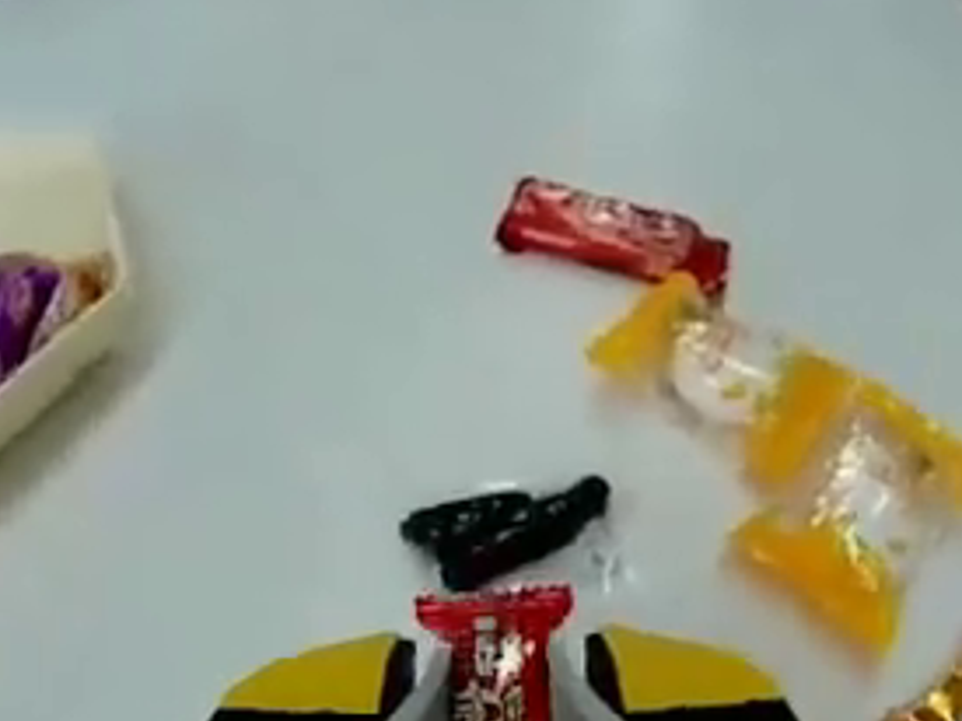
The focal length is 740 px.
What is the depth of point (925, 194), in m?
0.303
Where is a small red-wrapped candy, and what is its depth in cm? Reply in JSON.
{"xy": [491, 680], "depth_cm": 11.2}
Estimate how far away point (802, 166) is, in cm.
31.8
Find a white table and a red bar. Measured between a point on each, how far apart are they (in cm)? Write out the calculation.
White table: at (323, 96), depth ≈ 36.7 cm
Red bar: at (613, 236), depth ≈ 25.6 cm
Gap across the image ≈ 15.1 cm
Depth gap = 36.7 − 25.6 = 11.1 cm
Total distance = √(gap across the image² + depth gap²) = √(15.1² + 11.1²) = 18.7 cm
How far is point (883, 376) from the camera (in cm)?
22.2
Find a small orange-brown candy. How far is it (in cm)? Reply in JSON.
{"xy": [956, 698], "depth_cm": 13.1}
